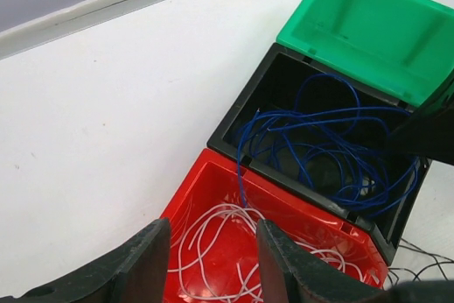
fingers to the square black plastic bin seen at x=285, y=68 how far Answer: 210 millimetres from the fingertips.
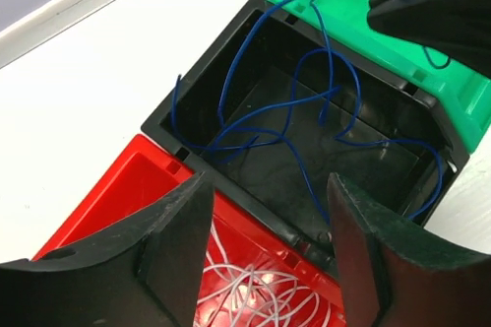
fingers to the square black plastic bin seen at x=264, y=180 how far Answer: 151 millimetres from the fingertips.
